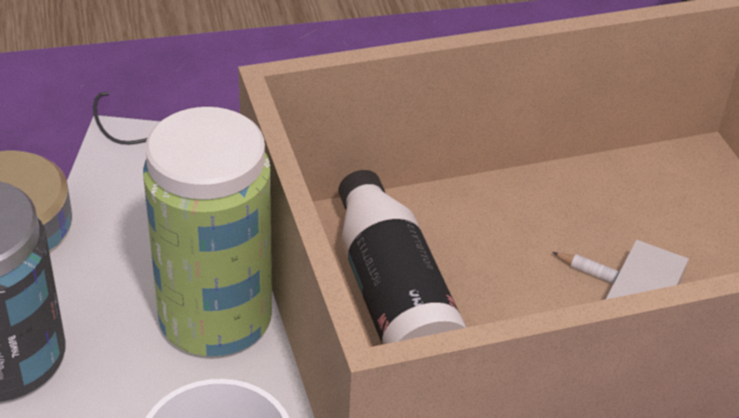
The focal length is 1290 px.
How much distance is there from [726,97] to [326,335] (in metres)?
0.421

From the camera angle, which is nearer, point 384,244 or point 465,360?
point 465,360

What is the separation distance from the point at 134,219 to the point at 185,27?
135.3cm

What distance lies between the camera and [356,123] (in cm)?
87.1

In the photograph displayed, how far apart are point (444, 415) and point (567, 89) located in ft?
0.997

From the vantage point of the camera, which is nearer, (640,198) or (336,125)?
(336,125)

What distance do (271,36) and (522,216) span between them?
0.920ft

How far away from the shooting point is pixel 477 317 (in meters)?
0.836

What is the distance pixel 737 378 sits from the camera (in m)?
0.760

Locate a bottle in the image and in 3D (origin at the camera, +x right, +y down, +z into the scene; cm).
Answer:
(393, 264), at (1.5, 3.4, 79.8)

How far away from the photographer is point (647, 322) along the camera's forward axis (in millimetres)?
694

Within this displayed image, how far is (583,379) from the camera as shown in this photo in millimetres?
713

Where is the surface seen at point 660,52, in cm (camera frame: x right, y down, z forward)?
(20.5, -11.0, 91.0)

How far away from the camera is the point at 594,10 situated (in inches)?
43.42

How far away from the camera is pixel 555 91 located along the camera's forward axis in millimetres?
905

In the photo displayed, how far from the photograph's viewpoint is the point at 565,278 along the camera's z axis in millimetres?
865

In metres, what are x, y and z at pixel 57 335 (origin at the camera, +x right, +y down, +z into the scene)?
(-0.187, 0.076, 0.775)
